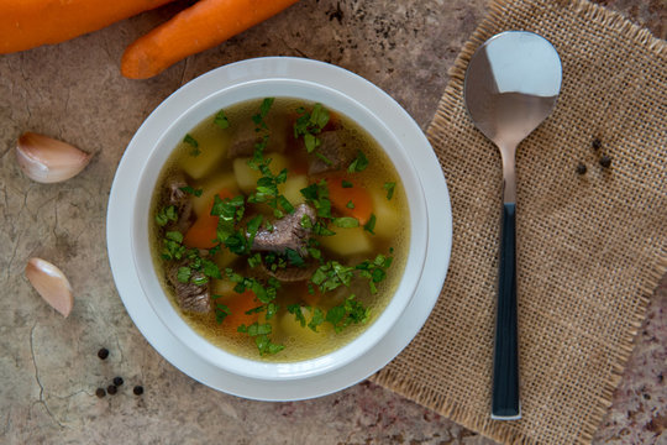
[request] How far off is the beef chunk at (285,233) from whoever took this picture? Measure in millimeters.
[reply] 436
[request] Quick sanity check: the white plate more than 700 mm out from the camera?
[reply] no
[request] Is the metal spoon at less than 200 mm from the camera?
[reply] no
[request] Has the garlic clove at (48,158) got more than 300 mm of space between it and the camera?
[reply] yes
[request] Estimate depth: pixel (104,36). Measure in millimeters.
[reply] 479
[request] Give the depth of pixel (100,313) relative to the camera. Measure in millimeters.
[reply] 493
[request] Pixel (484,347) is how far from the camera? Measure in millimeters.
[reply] 473
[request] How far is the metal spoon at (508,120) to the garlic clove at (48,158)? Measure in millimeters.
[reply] 240
